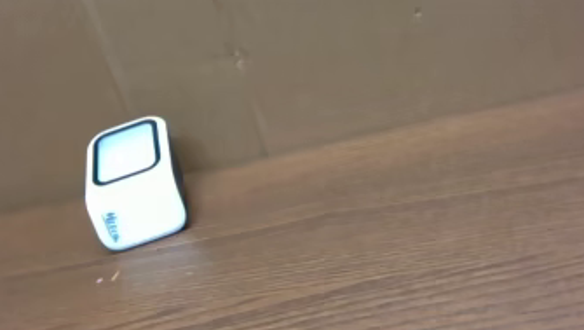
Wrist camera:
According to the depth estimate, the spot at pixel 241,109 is 25.2 inches from the camera.
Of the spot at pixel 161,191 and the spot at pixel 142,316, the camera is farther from the spot at pixel 161,191.
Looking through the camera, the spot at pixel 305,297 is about 16.2 inches away.
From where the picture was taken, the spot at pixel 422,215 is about 18.3 inches away.
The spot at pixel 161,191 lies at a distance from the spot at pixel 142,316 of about 5.2 inches.
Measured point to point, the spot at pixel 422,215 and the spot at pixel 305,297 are 4.8 inches apart.
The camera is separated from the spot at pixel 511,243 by 15.9 inches.
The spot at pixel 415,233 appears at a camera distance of 17.6 inches.
